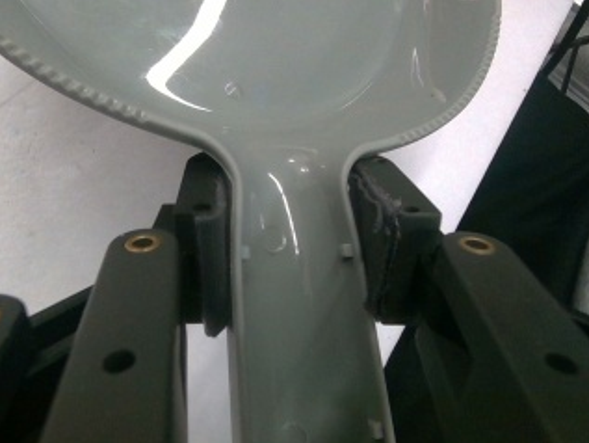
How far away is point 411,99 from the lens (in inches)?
5.22

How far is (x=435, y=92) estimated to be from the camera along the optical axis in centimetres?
13.4

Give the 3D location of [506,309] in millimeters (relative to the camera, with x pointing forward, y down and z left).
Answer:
(65, 14, -32)

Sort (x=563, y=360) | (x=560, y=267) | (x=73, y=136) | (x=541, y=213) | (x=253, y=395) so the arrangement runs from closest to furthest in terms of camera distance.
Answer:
(x=563, y=360), (x=253, y=395), (x=73, y=136), (x=560, y=267), (x=541, y=213)

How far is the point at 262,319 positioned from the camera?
8.5 centimetres

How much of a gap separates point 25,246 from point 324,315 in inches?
4.92

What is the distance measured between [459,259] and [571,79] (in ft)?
4.497

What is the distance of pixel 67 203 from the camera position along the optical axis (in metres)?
0.156

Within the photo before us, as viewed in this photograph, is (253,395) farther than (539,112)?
No

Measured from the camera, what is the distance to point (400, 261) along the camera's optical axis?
0.274 ft

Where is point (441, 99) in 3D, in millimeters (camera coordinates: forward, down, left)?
(130, -38, -46)

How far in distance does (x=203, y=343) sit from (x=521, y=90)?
23.8 centimetres

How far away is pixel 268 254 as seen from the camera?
0.091 metres

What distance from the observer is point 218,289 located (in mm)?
83

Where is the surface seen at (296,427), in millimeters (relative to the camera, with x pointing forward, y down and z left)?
(79, 40, 0)

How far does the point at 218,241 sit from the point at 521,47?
274 millimetres

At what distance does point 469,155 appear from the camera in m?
0.229

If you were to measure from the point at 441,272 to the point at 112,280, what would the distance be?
6.0 centimetres

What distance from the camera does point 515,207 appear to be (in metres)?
0.363

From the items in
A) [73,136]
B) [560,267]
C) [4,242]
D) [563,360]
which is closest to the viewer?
[563,360]

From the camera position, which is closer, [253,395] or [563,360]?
[563,360]

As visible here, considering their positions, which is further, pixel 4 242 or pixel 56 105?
pixel 56 105

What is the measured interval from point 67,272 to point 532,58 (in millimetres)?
295
